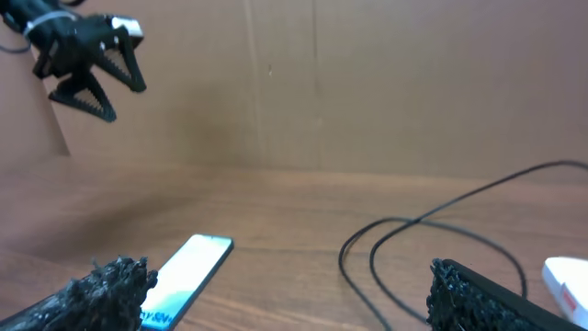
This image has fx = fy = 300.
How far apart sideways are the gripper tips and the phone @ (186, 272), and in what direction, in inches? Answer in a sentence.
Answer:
The lateral shift required before the jaws line up with the phone @ (186, 272) is 5.5 inches to the left.
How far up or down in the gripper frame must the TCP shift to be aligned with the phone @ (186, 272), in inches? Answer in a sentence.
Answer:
The up/down move of the end effector in its own frame that lines it up with the phone @ (186, 272) is 8.8 inches down.
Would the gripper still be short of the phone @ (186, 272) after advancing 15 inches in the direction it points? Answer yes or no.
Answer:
No.
